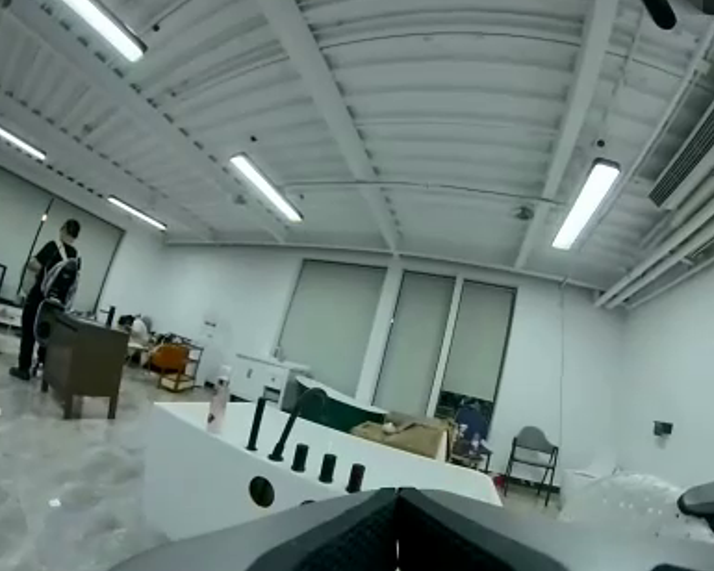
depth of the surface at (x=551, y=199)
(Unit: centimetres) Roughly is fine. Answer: Approx. 212 cm
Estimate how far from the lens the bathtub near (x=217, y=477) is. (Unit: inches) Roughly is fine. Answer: Approx. 33 in
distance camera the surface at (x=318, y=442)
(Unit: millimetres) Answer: Approx. 1176 mm
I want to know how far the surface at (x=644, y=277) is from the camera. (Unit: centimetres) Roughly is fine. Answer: Approx. 211 cm
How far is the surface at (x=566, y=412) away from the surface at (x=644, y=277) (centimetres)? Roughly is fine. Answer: Approx. 185 cm
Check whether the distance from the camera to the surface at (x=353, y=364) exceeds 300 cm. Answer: Yes
